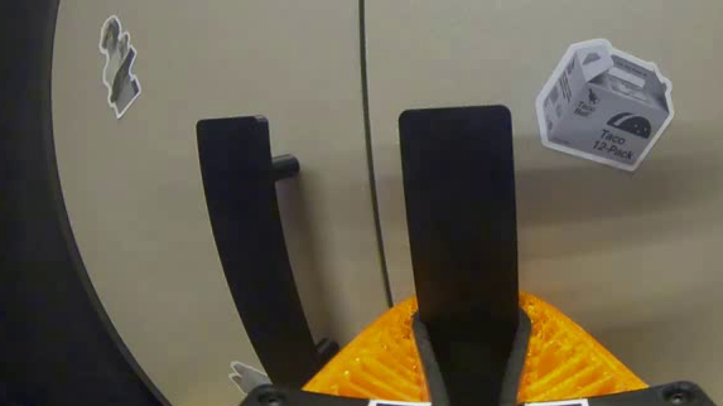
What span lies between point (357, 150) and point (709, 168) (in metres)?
0.130

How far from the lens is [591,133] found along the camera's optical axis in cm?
11.6

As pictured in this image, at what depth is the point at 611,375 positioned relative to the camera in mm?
77

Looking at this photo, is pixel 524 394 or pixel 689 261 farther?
pixel 689 261

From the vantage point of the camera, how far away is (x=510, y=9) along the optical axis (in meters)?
0.114

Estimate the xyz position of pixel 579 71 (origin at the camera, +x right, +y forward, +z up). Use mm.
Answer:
(71, 112, 48)

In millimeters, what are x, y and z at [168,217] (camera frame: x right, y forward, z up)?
(-101, 194, -13)

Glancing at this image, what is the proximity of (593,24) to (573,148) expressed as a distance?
4.9cm

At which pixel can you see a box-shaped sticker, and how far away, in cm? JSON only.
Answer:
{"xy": [605, 105], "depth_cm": 11.2}

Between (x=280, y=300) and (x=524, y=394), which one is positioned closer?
(x=524, y=394)

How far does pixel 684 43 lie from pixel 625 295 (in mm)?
110

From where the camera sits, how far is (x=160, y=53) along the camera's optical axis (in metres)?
0.172

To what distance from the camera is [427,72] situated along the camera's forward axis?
13.1 centimetres

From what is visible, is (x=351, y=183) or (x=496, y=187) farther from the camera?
(x=351, y=183)

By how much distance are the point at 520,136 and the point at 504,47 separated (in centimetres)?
3.5

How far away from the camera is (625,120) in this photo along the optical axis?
111 mm

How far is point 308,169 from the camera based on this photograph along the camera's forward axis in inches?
6.18

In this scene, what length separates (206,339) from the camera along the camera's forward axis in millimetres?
214
